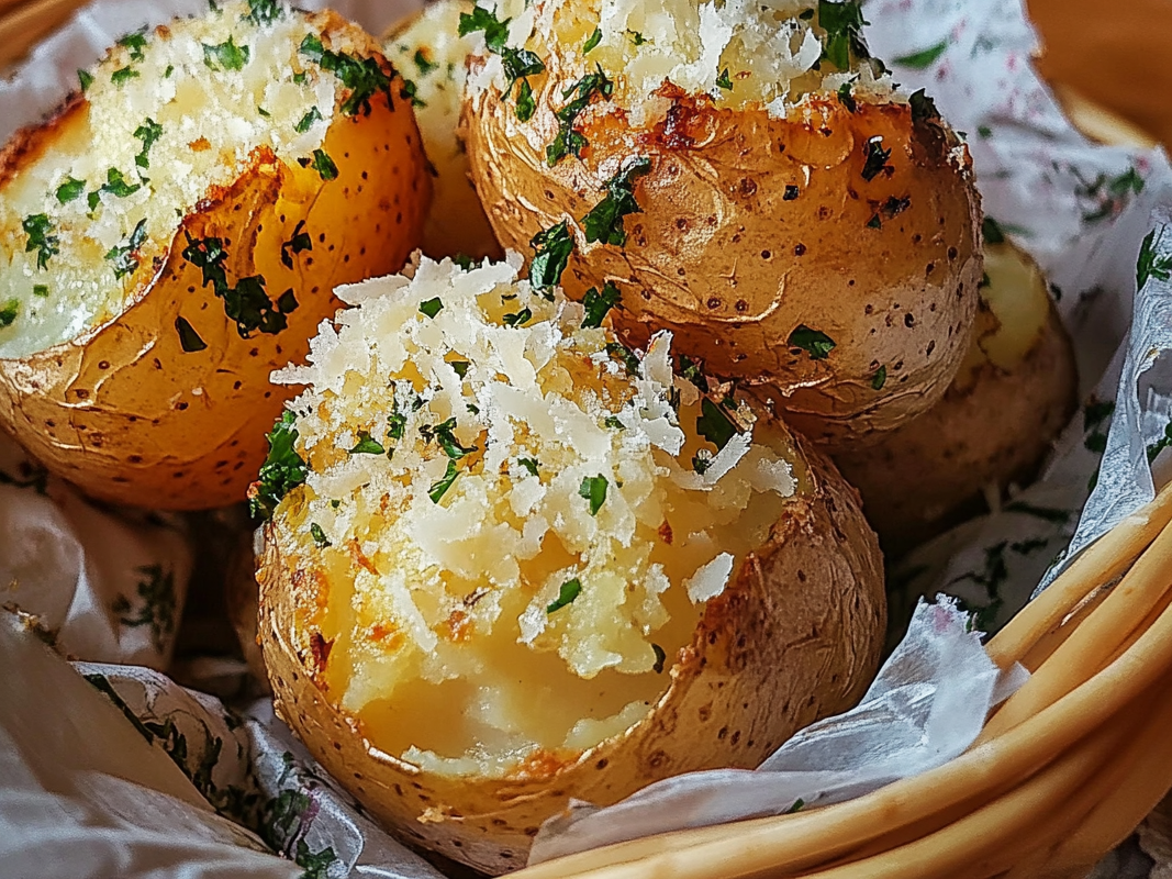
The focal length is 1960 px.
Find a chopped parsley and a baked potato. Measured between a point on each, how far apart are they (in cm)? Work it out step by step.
Chopped parsley: at (277, 469), depth ≈ 23.8 cm
Baked potato: at (544, 562), depth ≈ 22.2 cm
Difference in the image plane ≈ 3.3 cm
Depth difference = 23.8 - 22.2 = 1.6 cm
Distance = sqrt(difference in the image plane^2 + depth difference^2) = sqrt(3.3^2 + 1.6^2) = 3.7 cm
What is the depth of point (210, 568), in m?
0.307
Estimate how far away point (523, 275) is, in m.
0.249
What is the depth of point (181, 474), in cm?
26.8
